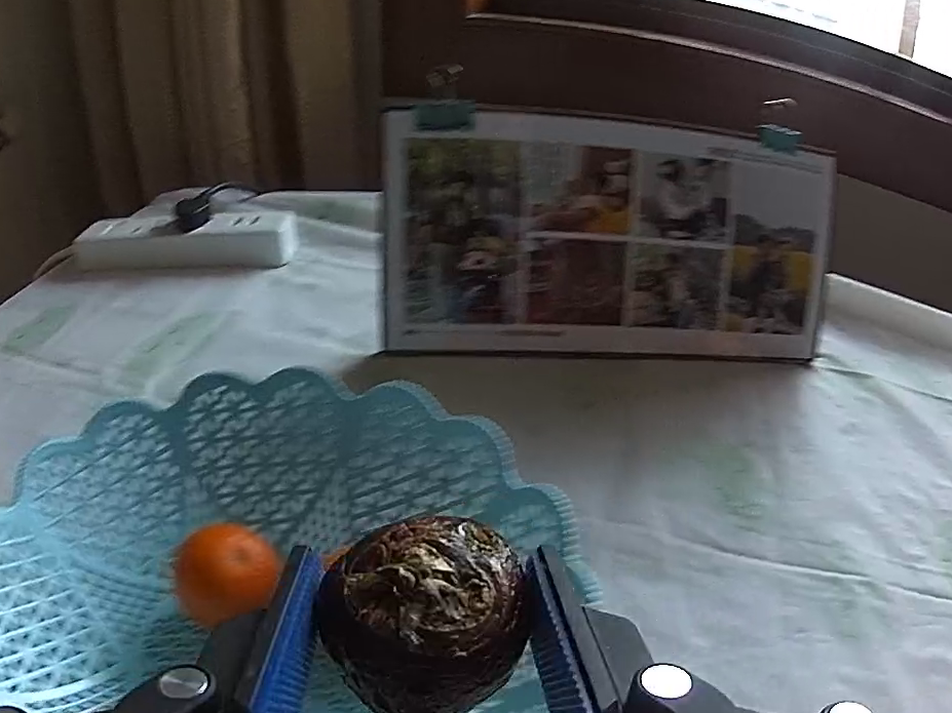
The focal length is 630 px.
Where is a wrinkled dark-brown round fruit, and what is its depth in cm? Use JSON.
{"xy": [417, 606], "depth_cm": 10.5}
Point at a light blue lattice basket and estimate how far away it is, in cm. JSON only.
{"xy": [58, 611], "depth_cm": 20.2}
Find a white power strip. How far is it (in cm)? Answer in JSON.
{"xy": [234, 236], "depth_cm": 45.6}
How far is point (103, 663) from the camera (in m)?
0.20
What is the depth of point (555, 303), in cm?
36.1
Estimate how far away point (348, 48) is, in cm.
68.4
